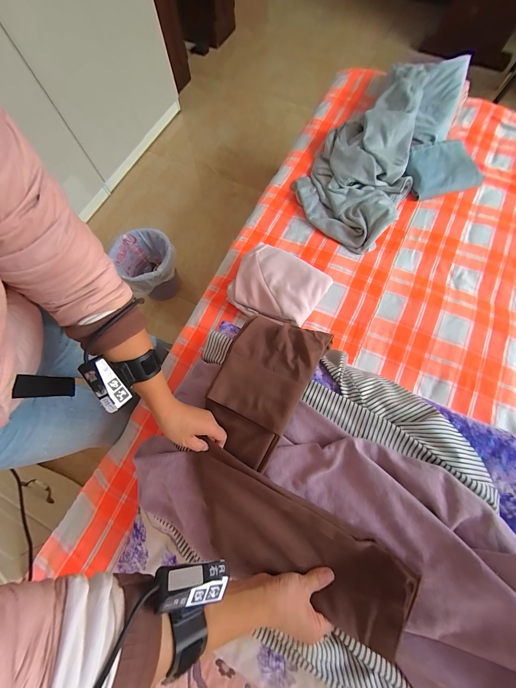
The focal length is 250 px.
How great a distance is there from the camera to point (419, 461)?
0.358m

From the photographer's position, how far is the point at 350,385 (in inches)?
17.03

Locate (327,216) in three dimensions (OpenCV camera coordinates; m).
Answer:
(0.221, -0.404, 0.797)

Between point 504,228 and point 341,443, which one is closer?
point 341,443

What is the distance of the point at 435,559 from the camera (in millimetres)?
323

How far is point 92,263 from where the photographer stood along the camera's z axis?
0.278 meters

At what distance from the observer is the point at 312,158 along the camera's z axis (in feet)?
3.073

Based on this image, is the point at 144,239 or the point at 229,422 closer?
the point at 229,422

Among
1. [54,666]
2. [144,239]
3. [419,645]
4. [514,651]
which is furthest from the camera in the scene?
[144,239]

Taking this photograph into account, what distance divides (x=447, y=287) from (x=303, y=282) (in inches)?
17.11

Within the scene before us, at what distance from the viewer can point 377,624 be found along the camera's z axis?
0.964 ft

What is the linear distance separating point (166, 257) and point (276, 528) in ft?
3.455

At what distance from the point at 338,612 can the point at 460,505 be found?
0.205 m

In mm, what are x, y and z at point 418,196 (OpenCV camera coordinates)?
(539, -493, 844)

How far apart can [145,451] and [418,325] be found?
726 millimetres

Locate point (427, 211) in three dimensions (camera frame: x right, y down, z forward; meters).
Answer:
(0.552, -0.434, 0.821)

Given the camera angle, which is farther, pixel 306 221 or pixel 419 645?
pixel 306 221

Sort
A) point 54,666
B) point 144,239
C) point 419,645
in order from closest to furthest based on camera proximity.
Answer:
point 54,666, point 419,645, point 144,239

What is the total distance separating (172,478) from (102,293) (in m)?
0.319

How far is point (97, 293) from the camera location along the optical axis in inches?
11.52

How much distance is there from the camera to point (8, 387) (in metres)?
0.242

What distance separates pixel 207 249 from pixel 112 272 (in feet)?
4.177

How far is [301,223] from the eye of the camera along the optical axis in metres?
0.831
